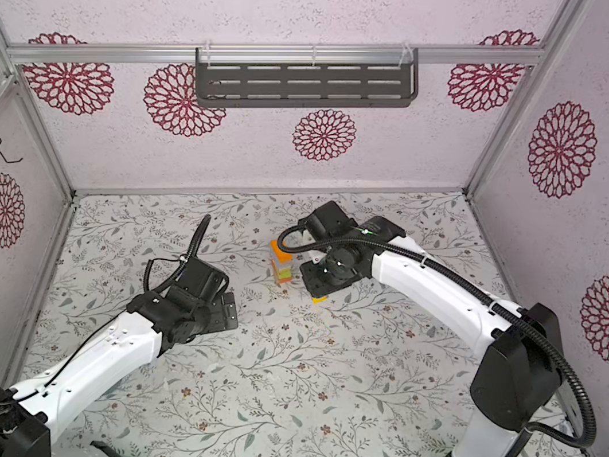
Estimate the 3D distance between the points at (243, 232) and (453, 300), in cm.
69.1
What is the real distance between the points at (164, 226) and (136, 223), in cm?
8.1
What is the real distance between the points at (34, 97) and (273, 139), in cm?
60.7
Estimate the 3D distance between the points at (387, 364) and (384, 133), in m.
0.601
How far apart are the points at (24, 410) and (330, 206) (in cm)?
49.0
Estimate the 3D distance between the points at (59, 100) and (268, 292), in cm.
69.9
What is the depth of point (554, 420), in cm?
84.2
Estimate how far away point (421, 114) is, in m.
1.100
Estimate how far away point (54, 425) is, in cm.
43.8
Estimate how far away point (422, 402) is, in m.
0.859
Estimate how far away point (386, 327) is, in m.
0.969
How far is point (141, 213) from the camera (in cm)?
119.3
